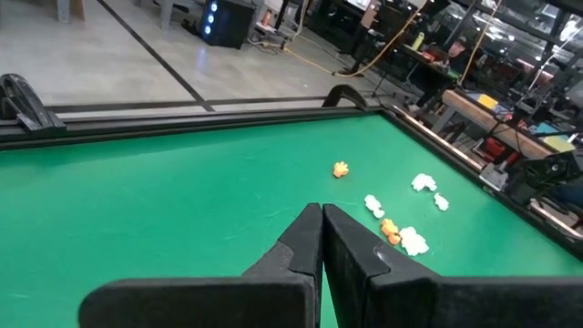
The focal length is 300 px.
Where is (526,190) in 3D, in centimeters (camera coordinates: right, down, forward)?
(49.2, 5.0, 61.5)

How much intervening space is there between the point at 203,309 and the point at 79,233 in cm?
23.6

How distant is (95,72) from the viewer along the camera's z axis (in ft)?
5.580

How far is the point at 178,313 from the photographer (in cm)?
3.6

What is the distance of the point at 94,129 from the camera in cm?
28.7

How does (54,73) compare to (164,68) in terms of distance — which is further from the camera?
(164,68)

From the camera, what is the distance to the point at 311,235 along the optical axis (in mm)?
78

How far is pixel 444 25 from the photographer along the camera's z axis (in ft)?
10.524

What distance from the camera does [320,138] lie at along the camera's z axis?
1.687 ft

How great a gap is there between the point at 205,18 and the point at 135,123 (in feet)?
9.504

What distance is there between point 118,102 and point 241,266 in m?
1.654

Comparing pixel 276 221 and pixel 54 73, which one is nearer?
pixel 276 221

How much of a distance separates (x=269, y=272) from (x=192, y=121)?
34.1 centimetres

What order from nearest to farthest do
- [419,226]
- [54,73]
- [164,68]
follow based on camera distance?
[419,226] → [54,73] → [164,68]

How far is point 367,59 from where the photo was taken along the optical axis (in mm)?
3880

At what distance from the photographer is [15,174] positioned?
23.3 cm

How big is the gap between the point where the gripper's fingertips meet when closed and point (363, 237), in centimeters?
3.4

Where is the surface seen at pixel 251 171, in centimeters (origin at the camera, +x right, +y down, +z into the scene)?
(-5.1, 0.5, 36.1)

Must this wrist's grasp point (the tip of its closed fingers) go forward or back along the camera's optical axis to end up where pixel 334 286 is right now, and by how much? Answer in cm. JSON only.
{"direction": "back", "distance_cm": 2.4}

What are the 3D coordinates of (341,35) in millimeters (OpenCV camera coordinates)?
(667, -1873, 4164)

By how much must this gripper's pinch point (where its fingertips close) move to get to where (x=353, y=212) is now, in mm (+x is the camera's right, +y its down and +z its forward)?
(68, 40, 275)

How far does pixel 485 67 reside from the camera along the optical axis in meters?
3.143

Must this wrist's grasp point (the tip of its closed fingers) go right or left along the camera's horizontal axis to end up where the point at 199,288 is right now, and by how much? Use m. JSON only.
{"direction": "left", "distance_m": 0.021}

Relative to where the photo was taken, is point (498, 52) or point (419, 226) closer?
point (419, 226)

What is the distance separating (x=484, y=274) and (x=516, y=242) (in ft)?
0.588

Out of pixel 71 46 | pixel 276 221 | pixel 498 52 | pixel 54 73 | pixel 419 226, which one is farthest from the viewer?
pixel 498 52

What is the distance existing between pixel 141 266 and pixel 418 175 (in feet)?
1.645
